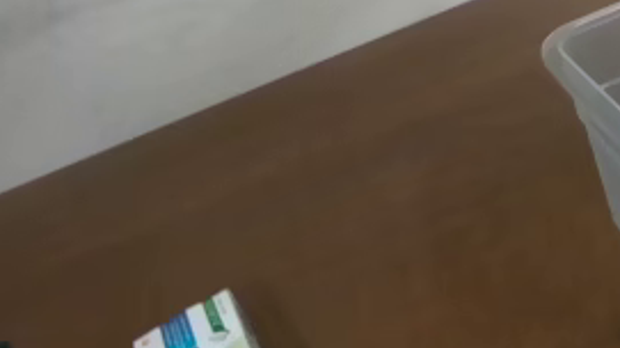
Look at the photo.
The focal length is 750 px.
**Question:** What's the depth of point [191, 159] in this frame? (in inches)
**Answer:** 22.9 inches

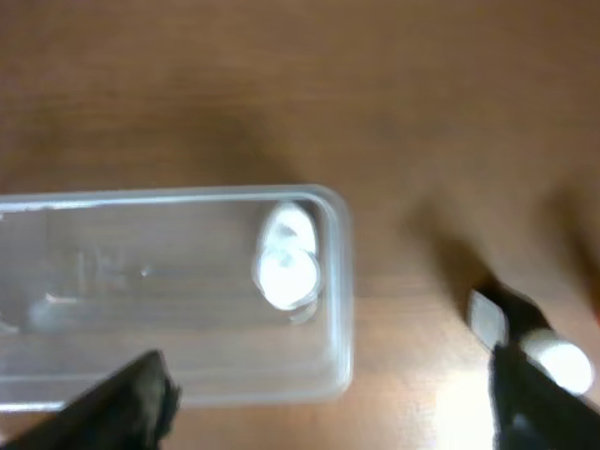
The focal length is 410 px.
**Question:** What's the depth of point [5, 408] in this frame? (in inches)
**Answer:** 14.4 inches

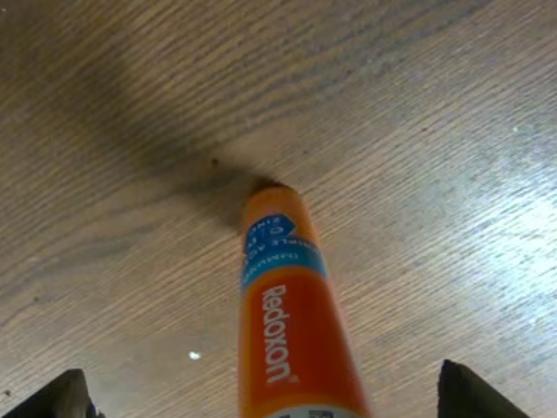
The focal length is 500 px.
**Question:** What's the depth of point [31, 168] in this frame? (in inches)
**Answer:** 7.5 inches

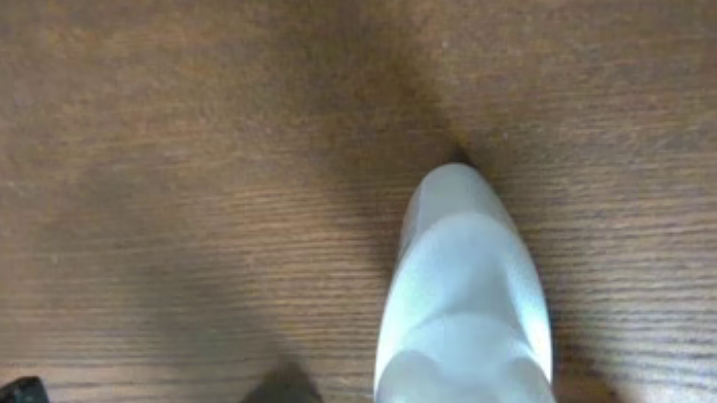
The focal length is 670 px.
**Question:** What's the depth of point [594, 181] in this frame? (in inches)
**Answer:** 8.0 inches

